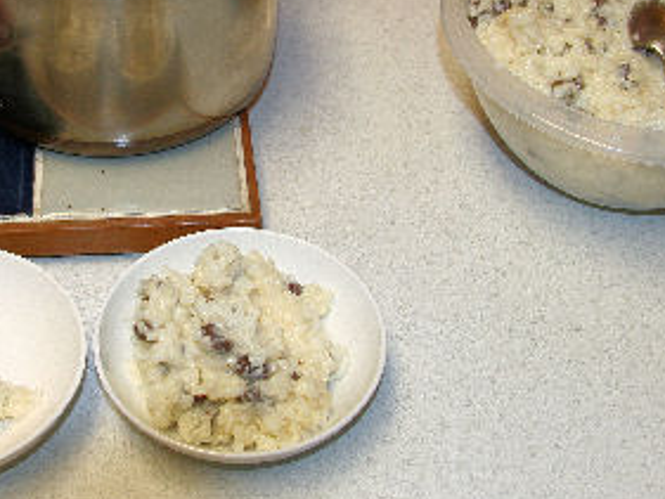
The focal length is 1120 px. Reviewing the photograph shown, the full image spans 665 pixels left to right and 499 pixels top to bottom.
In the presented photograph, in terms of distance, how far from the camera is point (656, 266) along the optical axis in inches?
37.2

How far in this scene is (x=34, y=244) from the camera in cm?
89

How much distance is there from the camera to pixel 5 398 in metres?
0.78

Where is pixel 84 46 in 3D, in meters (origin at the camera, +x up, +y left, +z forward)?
(0.15, 0.18, 0.81)

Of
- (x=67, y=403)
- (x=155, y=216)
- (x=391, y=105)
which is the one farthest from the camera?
(x=391, y=105)

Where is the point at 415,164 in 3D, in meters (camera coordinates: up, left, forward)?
(0.08, -0.07, 1.00)

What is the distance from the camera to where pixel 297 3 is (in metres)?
1.15

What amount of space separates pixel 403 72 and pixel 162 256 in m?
0.37

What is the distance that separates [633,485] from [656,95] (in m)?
0.31

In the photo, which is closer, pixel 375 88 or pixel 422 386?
pixel 422 386

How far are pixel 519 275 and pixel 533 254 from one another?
28 mm

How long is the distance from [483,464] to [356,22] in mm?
515

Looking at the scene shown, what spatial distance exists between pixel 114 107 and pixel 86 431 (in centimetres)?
25

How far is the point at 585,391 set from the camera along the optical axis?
2.80 feet

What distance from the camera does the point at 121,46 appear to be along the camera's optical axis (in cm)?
81

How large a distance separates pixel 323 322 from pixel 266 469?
12 cm

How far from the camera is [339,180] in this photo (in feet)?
3.22

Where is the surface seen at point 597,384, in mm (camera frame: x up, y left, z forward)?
(-99, -195, 859)

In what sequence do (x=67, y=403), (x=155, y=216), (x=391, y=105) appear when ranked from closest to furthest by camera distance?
(x=67, y=403)
(x=155, y=216)
(x=391, y=105)

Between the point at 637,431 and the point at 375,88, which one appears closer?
the point at 637,431

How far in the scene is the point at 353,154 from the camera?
101cm

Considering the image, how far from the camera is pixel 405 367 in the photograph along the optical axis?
0.86 meters
